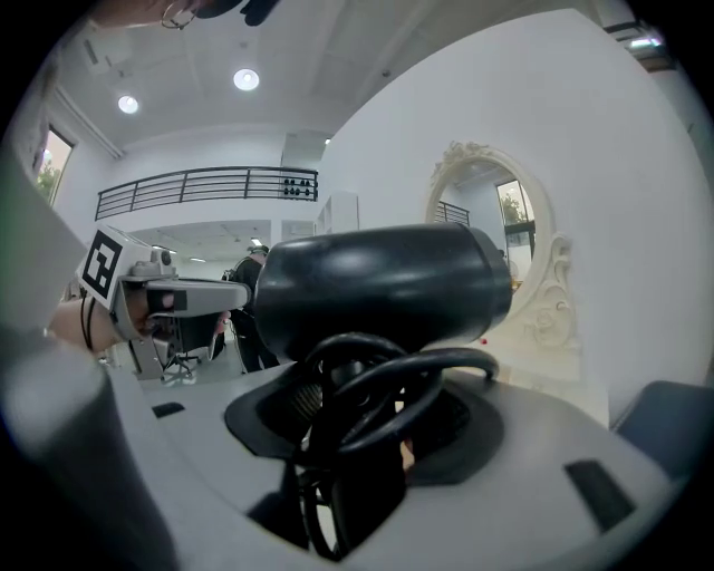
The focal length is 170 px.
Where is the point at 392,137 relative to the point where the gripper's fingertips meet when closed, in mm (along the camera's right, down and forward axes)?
(223, -1026, 811)

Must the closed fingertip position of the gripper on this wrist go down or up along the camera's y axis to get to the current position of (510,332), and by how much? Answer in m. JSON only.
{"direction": "down", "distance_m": 0.106}

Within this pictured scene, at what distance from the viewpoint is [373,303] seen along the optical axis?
0.08 metres

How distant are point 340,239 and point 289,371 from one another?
7.6cm

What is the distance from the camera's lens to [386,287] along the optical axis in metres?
0.08

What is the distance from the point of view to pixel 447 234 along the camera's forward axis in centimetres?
8.4

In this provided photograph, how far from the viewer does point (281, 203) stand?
10.078 ft

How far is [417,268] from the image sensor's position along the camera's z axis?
0.256ft

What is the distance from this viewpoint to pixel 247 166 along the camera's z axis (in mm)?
2886

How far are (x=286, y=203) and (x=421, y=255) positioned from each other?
12.306ft

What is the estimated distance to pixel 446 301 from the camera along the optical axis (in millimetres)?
76

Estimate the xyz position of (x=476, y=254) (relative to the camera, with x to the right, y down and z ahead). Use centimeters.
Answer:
(6.2, -1.5, 7.8)

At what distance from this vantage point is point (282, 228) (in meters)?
3.35

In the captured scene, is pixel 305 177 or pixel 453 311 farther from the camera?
pixel 305 177

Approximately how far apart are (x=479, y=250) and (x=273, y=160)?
475.7 cm

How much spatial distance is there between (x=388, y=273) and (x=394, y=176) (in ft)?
3.66

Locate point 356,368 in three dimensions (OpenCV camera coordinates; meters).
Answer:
(-0.002, 0.044, 0.082)

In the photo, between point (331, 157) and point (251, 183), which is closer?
point (331, 157)

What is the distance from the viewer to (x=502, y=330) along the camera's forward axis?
1.458ft

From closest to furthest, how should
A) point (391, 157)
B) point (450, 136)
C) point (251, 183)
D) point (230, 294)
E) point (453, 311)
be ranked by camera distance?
point (453, 311)
point (230, 294)
point (450, 136)
point (391, 157)
point (251, 183)

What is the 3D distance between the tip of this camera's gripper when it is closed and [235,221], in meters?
3.88

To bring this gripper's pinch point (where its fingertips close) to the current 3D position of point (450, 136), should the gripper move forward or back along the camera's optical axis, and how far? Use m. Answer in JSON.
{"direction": "forward", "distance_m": 0.435}

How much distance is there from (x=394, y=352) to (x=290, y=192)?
161.70 inches

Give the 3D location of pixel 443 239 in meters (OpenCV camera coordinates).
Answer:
(0.045, -0.023, 0.083)

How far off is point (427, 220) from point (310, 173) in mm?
3811

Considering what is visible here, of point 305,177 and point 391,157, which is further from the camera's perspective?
point 305,177

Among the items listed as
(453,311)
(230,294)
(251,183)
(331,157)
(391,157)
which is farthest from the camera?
(251,183)
